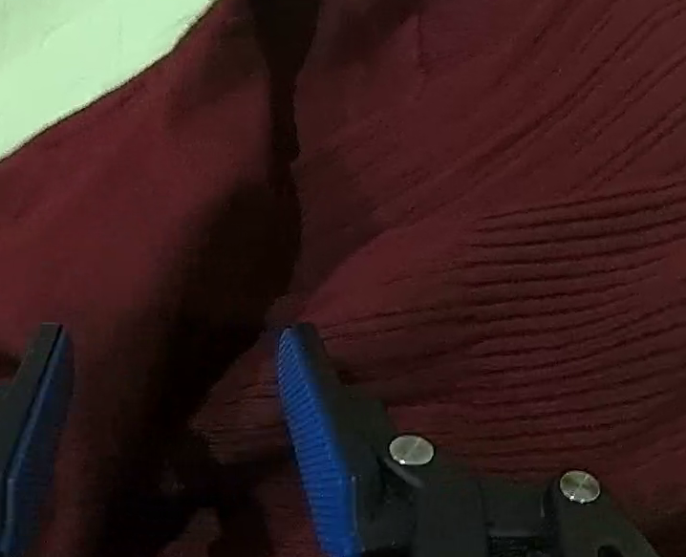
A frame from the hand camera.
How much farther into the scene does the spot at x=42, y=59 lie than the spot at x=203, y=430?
Approximately 154 millimeters.
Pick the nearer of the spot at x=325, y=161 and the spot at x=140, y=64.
The spot at x=325, y=161.
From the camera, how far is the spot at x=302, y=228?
Approximately 179 millimeters.
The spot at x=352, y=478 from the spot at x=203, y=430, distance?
Approximately 84 millimeters.
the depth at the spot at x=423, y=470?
Approximately 85 millimeters.
